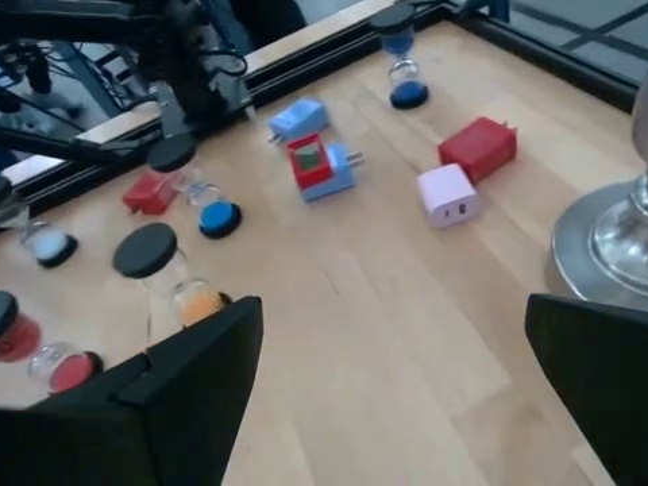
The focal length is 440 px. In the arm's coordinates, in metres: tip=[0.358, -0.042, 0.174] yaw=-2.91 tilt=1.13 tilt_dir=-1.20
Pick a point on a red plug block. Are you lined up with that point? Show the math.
Red plug block: pixel (478, 149)
Spot straight below the gripper: below the picture
Error right in the picture: about 0.053 m
Error up in the picture: about 0.263 m
Picture right, in the arm's axes = (cos(yaw), sin(yaw)) = (cos(-2.91), sin(-2.91)) = (-0.973, -0.230)
Picture up, in the arm's axes = (-sin(yaw), cos(yaw)) = (0.230, -0.973)
Move = error right * picture right + error up * picture up = 0.053 * (-0.973, -0.230) + 0.263 * (0.230, -0.973) = (0.009, -0.268) m
New position = tip + move = (0.358, -0.042) + (0.009, -0.268) = (0.367, -0.310) m
Length of the move = sqrt(0.009^2 + (-0.268)^2) = 0.268 m
Lined up (within 0.02 m)? 0.268 >= 0.02, so no
